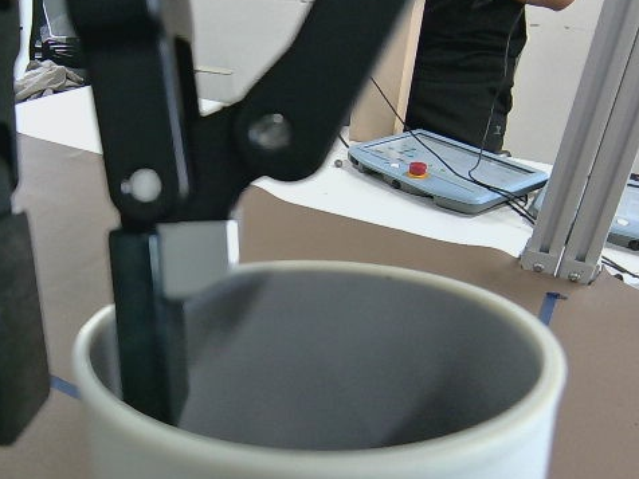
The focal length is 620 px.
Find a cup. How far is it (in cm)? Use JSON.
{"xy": [367, 478], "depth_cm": 8.5}
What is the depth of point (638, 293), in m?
0.596
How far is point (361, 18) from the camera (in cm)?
9.5
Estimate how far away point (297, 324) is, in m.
0.153
